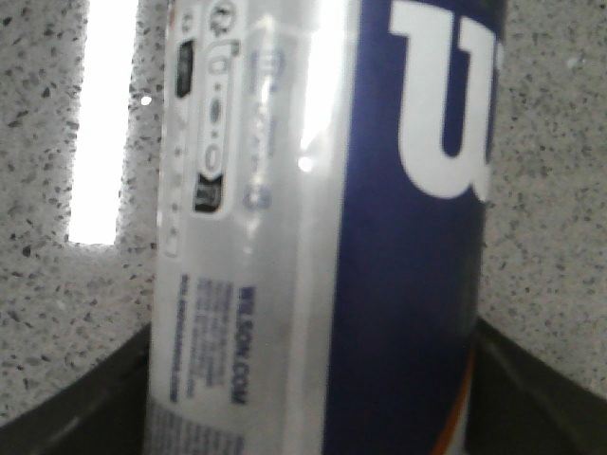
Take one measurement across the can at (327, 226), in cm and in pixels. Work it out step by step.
Physical size ~ 5.9 cm
Edges: (158, 218), (482, 235)
Apparent size = sqrt((482 - 158)**2 + (235 - 218)**2) = 324 px
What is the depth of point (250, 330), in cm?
7.1
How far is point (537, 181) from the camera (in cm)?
16.1
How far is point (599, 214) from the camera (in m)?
0.167
